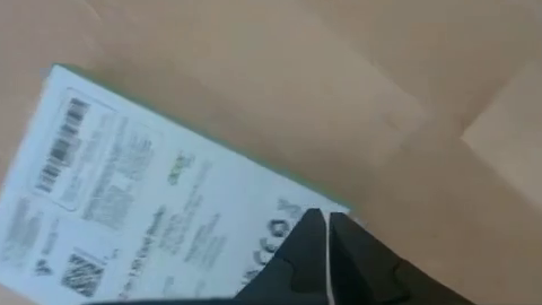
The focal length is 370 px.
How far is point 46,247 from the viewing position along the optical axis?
139 mm

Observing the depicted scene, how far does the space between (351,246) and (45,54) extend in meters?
0.146

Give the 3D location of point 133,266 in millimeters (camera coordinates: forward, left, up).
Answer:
(133, 49, -41)

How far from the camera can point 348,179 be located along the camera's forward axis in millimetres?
137

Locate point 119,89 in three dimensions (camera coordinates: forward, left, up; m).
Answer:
(0.152, 0.060, 0.025)

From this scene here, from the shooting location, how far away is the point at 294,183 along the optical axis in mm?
122

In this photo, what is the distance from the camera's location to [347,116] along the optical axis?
0.137 metres

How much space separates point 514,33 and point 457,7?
2.2 centimetres

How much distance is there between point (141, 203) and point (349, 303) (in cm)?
8.5

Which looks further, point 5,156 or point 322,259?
point 5,156

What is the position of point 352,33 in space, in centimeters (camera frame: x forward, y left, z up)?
(13.7, -3.1, 4.4)

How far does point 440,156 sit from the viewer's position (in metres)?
0.132

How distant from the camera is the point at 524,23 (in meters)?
0.126

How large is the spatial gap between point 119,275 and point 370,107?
0.360ft

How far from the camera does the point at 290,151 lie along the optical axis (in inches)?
5.55

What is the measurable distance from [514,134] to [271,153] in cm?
8.9

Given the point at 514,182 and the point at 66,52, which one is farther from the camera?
the point at 66,52

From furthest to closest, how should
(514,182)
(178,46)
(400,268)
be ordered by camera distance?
(178,46)
(514,182)
(400,268)

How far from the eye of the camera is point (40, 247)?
0.139 m

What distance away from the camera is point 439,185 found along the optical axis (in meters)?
0.132

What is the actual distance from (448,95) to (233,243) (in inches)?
3.70

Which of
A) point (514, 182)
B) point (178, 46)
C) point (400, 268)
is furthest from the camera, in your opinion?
point (178, 46)

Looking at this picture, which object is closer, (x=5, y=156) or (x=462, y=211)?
(x=462, y=211)
